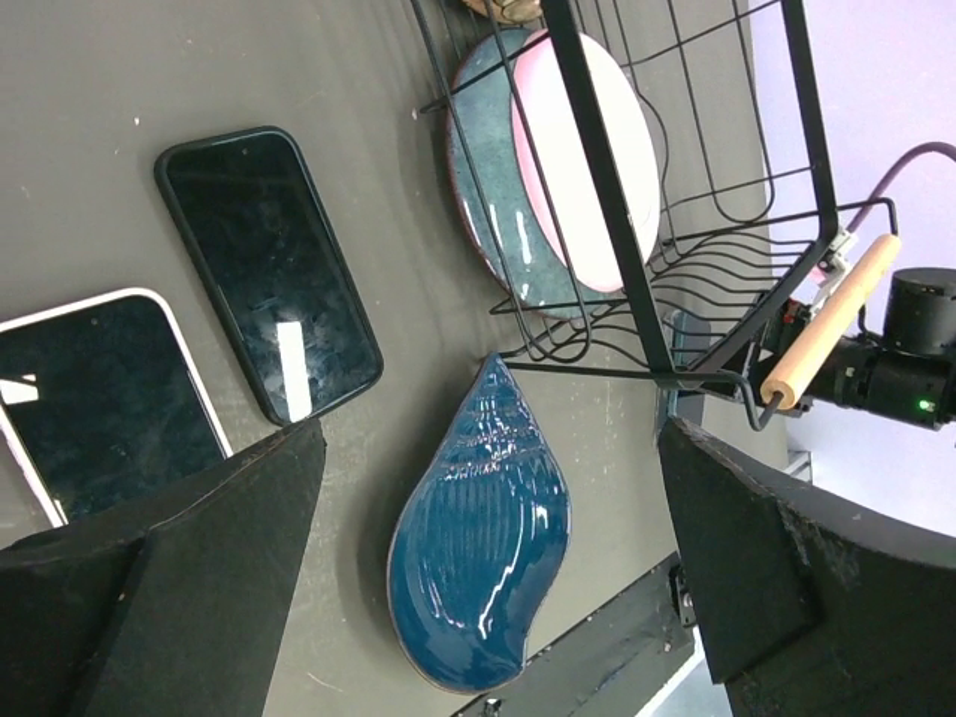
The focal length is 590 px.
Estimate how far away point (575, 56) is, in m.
0.25
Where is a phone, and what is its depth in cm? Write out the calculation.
Location: (241, 194)
Endpoints: (214, 138), (338, 405)
Size in pixels = sqrt((338 - 214)^2 + (405 - 138)^2) = 294 px
True size: about 15.1 cm
Depth = focal length * true size / size in pixels = 590 * 15.1 / 294 = 30.3 cm
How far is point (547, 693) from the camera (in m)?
0.45
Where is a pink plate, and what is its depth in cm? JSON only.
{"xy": [539, 81], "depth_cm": 38.5}
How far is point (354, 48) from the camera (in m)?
0.35
